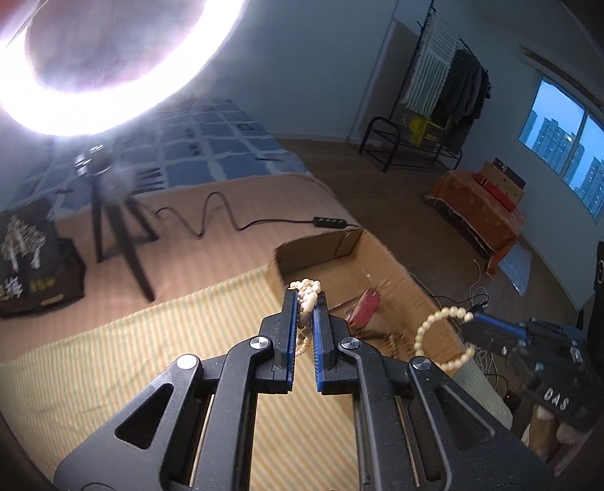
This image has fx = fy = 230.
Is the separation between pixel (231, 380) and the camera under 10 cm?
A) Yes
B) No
A)
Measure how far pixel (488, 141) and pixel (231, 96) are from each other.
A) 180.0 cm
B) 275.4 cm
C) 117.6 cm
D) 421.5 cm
B)
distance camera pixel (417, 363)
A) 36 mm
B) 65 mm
B)
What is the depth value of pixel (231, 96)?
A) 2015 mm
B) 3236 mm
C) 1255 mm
C)
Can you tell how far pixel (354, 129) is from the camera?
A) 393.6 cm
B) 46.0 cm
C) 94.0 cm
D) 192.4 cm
D)
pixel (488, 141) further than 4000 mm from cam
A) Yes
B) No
B)
